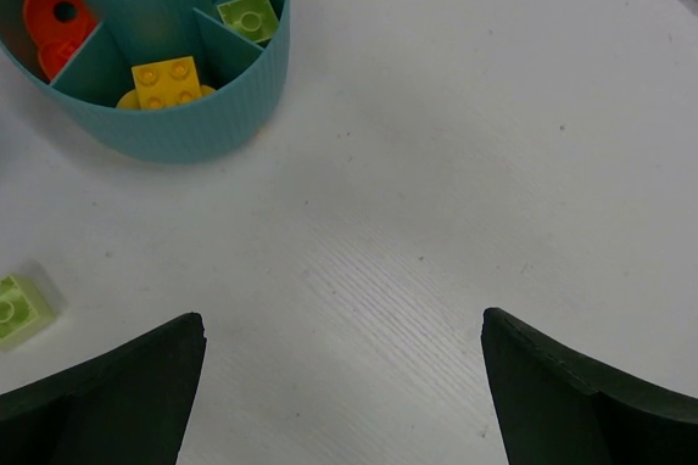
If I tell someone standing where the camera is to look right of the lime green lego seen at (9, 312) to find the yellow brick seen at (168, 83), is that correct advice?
yes
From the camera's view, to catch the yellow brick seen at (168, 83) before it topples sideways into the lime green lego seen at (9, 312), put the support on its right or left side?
left
